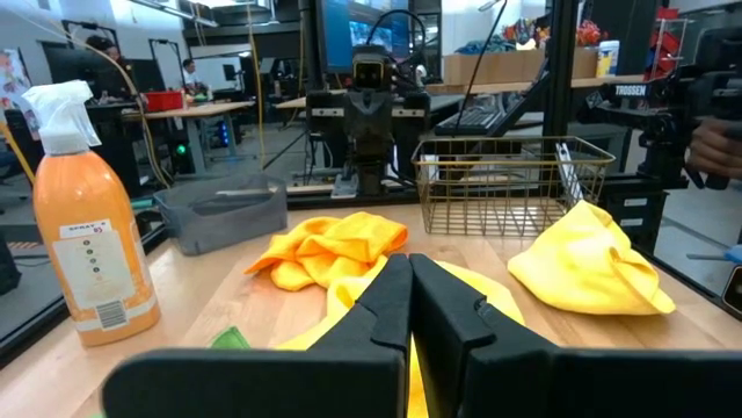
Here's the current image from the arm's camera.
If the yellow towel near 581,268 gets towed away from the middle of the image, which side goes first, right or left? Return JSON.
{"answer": "right"}

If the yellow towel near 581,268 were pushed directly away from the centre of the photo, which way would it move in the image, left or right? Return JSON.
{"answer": "right"}

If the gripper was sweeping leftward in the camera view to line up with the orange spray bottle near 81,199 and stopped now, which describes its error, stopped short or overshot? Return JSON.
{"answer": "stopped short"}

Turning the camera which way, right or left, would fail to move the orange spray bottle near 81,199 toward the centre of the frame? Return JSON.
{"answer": "right"}

